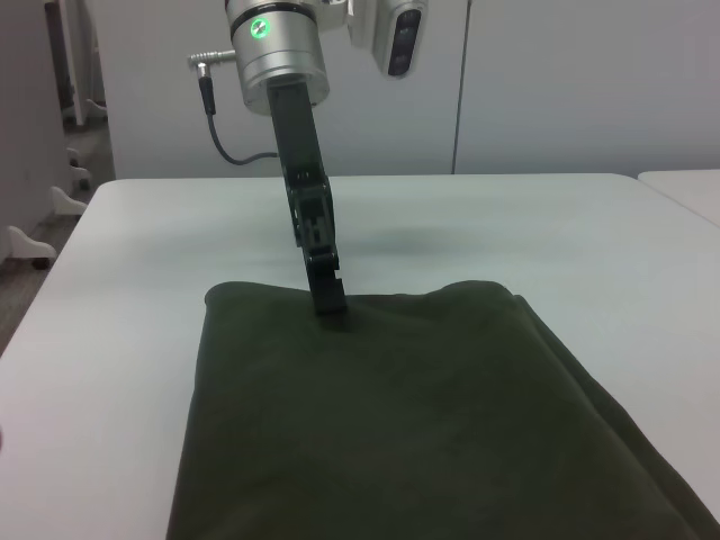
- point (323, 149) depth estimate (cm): 81
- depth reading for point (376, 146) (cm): 82
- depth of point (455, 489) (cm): 31
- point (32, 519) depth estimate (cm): 30
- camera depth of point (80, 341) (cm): 43
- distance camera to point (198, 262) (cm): 55
